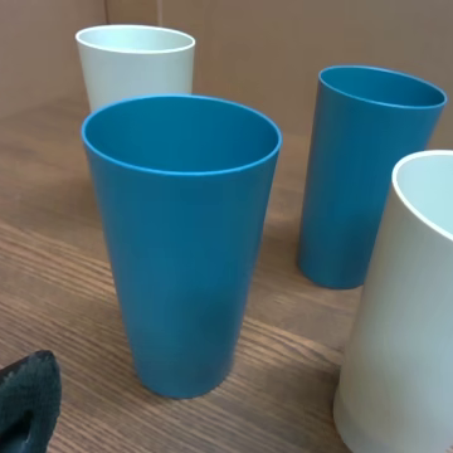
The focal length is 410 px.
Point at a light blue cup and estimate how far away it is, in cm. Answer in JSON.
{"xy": [183, 150], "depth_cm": 23.8}
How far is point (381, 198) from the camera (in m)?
0.297
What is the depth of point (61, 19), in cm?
59.6
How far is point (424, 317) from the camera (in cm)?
16.3
